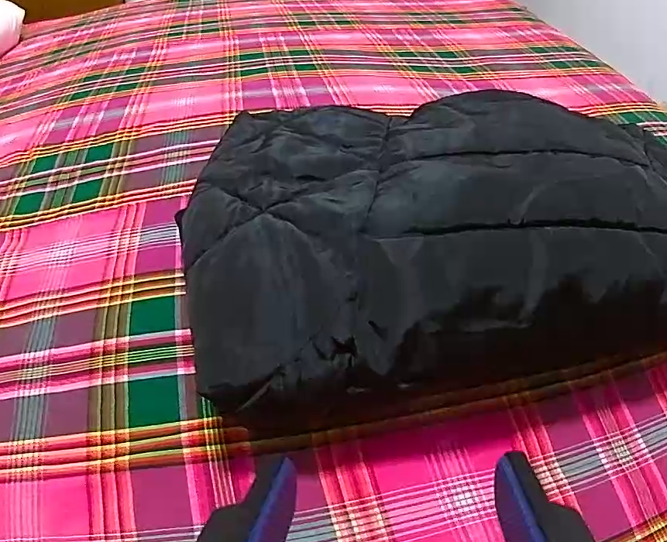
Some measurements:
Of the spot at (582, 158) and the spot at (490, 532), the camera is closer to the spot at (490, 532).
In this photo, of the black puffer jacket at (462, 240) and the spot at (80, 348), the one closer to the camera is the black puffer jacket at (462, 240).
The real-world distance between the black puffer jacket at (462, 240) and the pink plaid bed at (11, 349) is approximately 34.1 cm.
